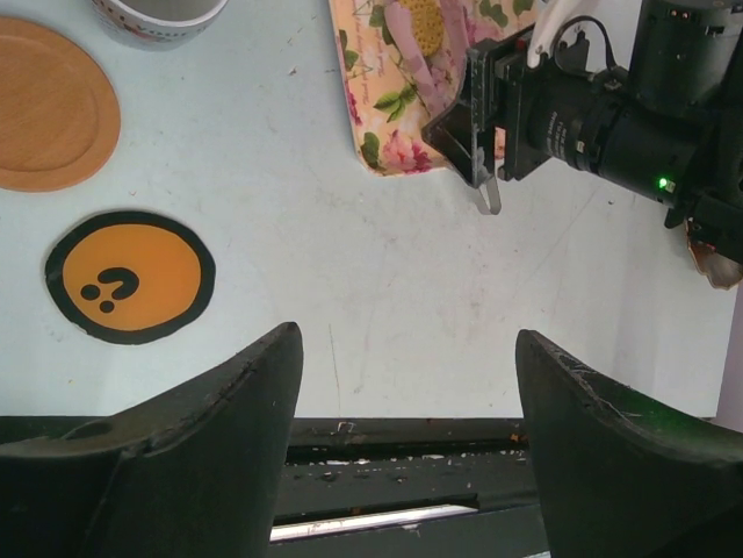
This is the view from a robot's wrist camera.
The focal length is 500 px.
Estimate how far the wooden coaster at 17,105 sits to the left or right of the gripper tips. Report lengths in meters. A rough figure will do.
Approximately 0.21 m to the left.
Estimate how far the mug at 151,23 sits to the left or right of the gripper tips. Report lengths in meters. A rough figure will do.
Approximately 0.12 m to the left.
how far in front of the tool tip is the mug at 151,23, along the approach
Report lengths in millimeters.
That'd be 154 mm.
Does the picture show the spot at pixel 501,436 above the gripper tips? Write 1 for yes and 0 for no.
0.
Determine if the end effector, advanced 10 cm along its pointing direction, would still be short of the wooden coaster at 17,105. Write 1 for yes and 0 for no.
1
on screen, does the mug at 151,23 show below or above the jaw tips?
In the photo, the mug at 151,23 is above the jaw tips.
